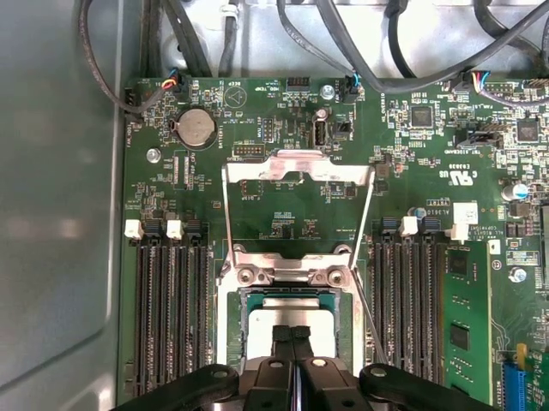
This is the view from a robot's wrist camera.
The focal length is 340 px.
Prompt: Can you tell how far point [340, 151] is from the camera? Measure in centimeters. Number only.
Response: 18.4

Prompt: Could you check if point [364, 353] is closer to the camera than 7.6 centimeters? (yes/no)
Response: No

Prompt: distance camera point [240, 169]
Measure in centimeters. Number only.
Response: 13.5

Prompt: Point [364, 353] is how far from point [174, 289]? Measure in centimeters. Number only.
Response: 10.4

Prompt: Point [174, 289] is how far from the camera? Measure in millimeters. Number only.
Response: 177

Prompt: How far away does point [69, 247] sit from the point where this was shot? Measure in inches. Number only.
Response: 5.5

